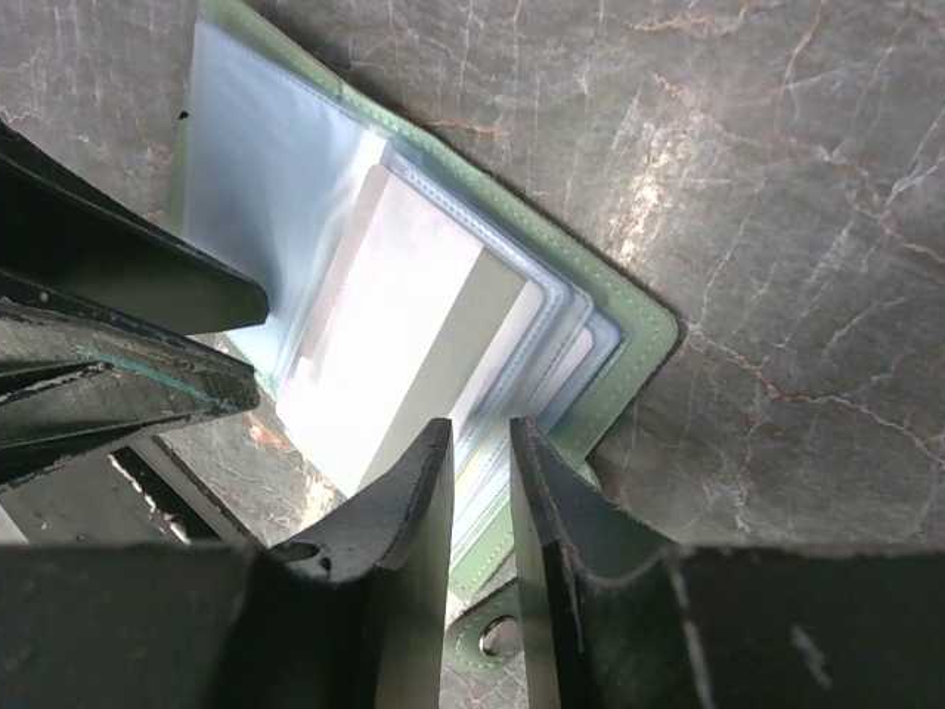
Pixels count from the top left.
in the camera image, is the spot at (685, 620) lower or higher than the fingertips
lower
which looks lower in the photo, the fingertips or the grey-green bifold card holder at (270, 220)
the fingertips
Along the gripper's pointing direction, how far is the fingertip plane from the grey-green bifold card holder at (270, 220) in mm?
67 mm
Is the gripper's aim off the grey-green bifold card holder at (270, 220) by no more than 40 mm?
nope
